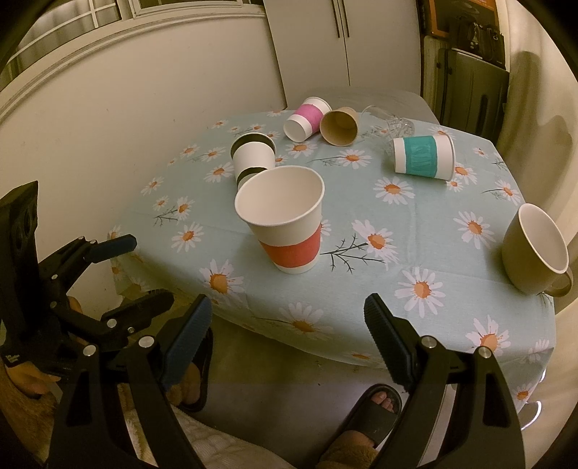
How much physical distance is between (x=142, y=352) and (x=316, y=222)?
0.151 m

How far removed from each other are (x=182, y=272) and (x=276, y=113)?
0.495m

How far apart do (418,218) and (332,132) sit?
231 mm

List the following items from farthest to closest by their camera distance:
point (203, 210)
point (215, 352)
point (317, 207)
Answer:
1. point (215, 352)
2. point (203, 210)
3. point (317, 207)

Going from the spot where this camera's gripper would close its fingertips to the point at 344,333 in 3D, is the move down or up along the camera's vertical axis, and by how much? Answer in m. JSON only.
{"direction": "down", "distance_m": 0.053}

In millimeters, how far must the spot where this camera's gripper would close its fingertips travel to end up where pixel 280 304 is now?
92

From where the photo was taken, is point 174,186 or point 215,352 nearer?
point 174,186

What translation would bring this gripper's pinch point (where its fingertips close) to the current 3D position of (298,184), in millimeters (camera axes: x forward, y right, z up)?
(56, 9, 83)

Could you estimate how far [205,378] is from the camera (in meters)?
0.523

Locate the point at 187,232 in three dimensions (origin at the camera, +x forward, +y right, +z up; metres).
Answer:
(0.307, -0.146, 0.011)

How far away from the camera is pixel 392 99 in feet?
2.043

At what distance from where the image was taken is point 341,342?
0.207 meters

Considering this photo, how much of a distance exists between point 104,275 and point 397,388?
3.276ft

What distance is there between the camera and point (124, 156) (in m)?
0.593

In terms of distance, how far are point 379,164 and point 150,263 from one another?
1.321 feet

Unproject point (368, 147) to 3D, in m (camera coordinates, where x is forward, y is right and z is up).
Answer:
(0.361, 0.150, 0.169)

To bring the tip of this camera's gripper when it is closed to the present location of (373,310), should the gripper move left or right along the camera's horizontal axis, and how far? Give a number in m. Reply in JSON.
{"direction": "right", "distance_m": 0.043}

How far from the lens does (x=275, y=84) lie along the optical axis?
1.350m

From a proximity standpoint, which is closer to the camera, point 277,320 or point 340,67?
point 277,320

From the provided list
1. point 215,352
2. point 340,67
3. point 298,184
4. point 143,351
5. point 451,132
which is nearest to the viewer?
point 143,351

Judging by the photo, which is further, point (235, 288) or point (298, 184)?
point (235, 288)

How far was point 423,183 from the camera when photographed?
11.05 inches

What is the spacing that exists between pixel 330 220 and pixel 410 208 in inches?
4.32

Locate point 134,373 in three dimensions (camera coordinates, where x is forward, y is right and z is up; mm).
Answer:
(50, -50, -44)

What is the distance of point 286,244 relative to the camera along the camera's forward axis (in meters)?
0.183

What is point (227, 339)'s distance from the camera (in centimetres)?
61.4

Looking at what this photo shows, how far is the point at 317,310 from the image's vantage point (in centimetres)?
20.3
